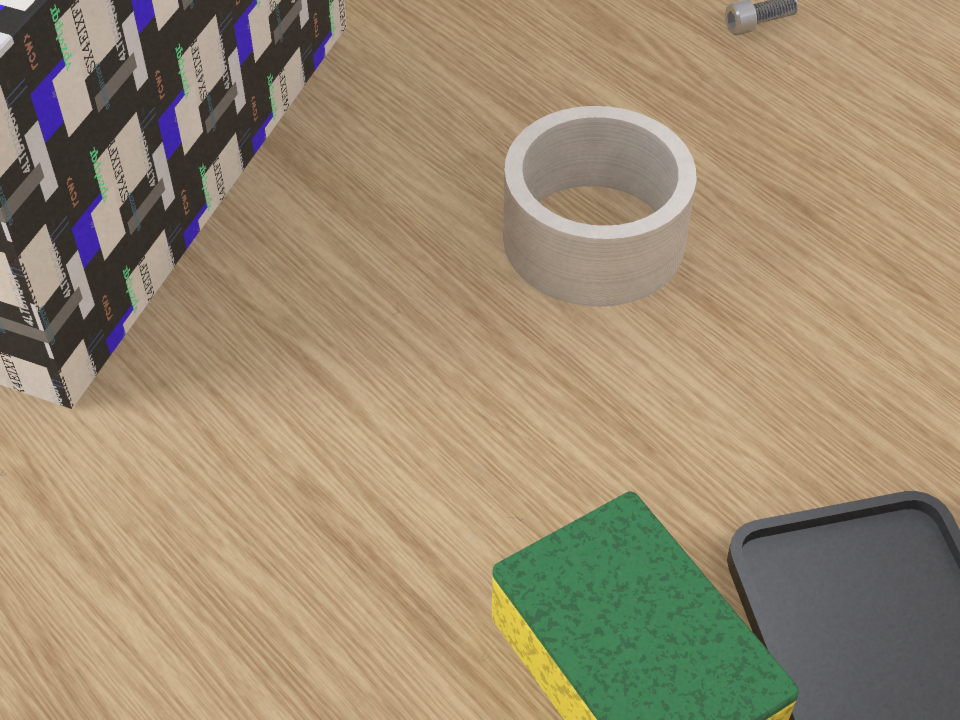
Q: the bolt at <756, 14> further than 200 centimetres from cam
Return a boolean.
A: False
Q: Need depth of the surface at <580, 249> from the camera.
A: Looking through the camera, the surface at <580, 249> is about 68.3 centimetres away.
Q: The surface at <624, 697> — depth?
A: Seen from the camera, the surface at <624, 697> lies at a depth of 53.7 centimetres.
